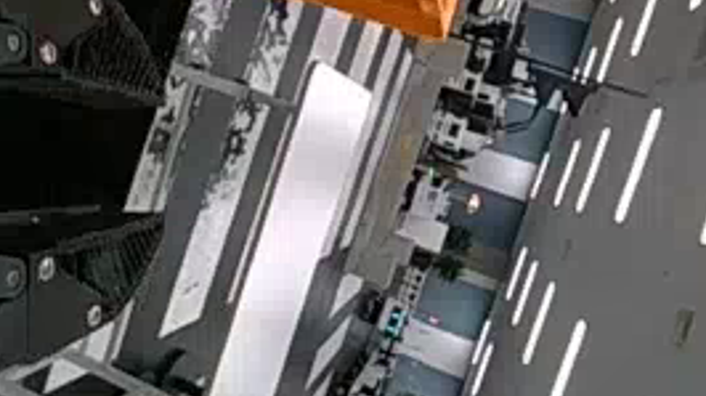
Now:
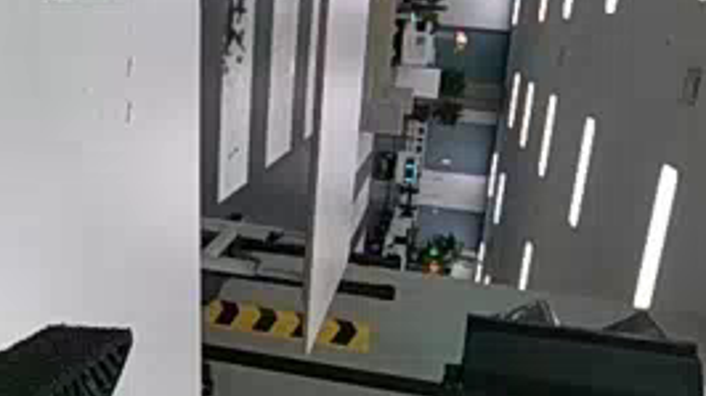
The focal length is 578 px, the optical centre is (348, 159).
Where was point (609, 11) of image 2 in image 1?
[617, 220]
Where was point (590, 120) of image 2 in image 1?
[582, 324]
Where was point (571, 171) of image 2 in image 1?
[554, 370]
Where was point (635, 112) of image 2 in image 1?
[625, 332]
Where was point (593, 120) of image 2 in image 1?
[584, 325]
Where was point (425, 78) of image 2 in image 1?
[431, 231]
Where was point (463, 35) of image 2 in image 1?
[476, 200]
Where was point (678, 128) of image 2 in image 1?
[662, 367]
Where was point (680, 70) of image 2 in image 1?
[674, 305]
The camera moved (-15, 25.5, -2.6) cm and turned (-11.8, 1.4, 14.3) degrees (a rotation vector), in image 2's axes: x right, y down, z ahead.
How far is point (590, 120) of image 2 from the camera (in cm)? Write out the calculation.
In image 1: (582, 324)
Lens distortion: small
Corrected for the turn = (582, 324) rotated by (11.8, -1.4, -14.3) degrees = (578, 143)
Shift in y = 143 − 120 = 23 px
Pixels from centre = 143 − 159 = -16 px
Depth = (focal length × move down − pixels from centre × move ahead) ÷ shift = (578 × 25.5 − (-16) × (-2.6)) ÷ 23 = (14739 − 41.6) ÷ 23 = 14697.4 ÷ 23 = 639.0 cm
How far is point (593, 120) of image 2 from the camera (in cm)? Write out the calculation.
In image 1: (584, 325)
Lens distortion: small
Corrected for the turn = (584, 325) rotated by (11.8, -1.4, -14.3) degrees = (580, 143)
Shift in y = 143 − 120 = 23 px
Pixels from centre = 143 − 159 = -16 px
Depth = (focal length × move down − pixels from centre × move ahead) ÷ shift = (578 × 25.5 − (-16) × (-2.6)) ÷ 23 = (14739 − 41.6) ÷ 23 = 14697.4 ÷ 23 = 639.0 cm
